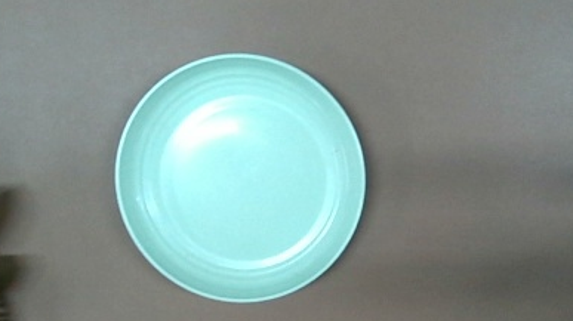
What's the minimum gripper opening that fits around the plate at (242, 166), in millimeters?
Somewhere near 199 millimeters.
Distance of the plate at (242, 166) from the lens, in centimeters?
47.4 centimeters, roughly.
